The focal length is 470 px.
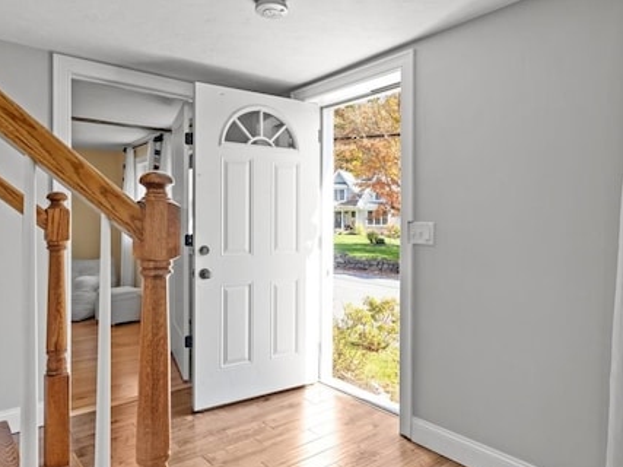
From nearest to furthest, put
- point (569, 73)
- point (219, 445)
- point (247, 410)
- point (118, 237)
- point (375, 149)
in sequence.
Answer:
1. point (569, 73)
2. point (219, 445)
3. point (247, 410)
4. point (375, 149)
5. point (118, 237)

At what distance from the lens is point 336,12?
2.20 metres

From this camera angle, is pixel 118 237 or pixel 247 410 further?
pixel 118 237

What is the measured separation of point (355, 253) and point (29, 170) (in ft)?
12.1

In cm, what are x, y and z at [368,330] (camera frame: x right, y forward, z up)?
(52, 429, -88)

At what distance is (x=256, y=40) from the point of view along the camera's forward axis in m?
2.55

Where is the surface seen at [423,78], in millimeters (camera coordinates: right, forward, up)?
(601, 2511, 831)

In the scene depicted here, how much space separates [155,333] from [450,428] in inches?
73.6

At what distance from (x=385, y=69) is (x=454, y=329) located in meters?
1.51

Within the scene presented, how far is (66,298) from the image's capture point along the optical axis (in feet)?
5.87

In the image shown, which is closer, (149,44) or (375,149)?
(149,44)

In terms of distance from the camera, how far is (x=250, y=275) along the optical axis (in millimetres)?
3139

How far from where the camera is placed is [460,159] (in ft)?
7.67

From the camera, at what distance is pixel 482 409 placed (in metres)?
2.24

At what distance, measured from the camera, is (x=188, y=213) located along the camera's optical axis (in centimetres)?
324

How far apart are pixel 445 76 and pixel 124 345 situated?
3.71 m

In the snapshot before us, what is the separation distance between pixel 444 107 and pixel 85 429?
8.71ft

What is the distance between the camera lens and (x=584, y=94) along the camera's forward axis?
1868 mm

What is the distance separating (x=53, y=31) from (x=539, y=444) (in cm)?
303

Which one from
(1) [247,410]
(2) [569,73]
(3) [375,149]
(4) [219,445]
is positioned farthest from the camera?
(3) [375,149]

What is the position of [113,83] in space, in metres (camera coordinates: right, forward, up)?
(-1.22, 2.93, 0.92)

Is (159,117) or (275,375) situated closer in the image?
(275,375)

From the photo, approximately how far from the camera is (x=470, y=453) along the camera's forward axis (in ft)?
7.43
